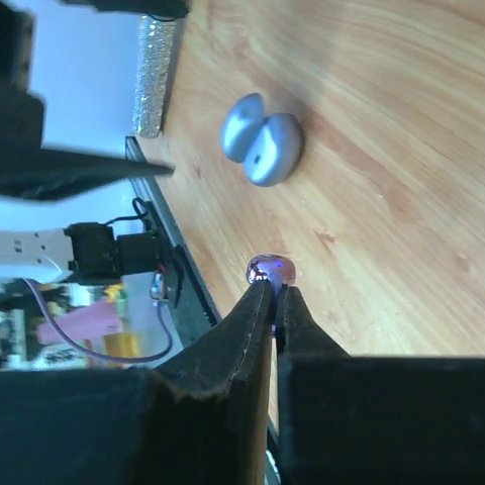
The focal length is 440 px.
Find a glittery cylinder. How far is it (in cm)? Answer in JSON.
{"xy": [157, 30], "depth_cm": 49.4}
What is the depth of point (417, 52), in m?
0.211
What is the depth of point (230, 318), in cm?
10.6
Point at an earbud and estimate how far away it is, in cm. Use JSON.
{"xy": [261, 138], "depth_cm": 30.3}
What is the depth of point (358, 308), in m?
0.273
